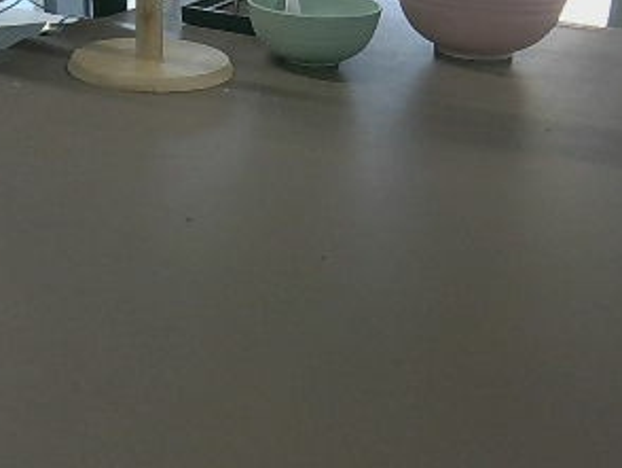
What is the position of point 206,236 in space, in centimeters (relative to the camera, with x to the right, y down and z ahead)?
(-6.3, 0.1, 59.8)

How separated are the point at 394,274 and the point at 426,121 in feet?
0.96

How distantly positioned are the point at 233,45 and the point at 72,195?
42.8 cm

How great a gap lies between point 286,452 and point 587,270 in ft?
0.83

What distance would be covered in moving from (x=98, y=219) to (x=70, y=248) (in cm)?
4.6

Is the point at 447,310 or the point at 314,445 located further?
the point at 447,310

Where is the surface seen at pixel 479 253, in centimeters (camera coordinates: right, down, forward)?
(10.2, 1.2, 59.6)

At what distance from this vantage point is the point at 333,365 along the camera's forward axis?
18.55 inches

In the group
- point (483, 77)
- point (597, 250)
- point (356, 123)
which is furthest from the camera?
point (483, 77)

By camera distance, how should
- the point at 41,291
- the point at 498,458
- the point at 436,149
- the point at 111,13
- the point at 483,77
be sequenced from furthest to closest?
the point at 111,13, the point at 483,77, the point at 436,149, the point at 41,291, the point at 498,458

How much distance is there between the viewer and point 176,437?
1.363 ft

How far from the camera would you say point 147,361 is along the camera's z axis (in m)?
0.47

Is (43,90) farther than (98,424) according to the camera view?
Yes

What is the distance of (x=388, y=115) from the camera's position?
834mm

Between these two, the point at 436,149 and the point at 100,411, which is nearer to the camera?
the point at 100,411

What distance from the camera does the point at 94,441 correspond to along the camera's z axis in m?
0.41

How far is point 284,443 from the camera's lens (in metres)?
0.41

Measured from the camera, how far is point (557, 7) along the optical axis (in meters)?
0.99

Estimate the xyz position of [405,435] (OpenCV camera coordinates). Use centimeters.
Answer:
(4.1, 8.6, 42.5)

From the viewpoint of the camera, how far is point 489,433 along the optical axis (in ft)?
1.41

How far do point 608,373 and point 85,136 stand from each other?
43.8cm

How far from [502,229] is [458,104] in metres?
0.28

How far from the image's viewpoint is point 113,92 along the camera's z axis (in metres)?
0.85
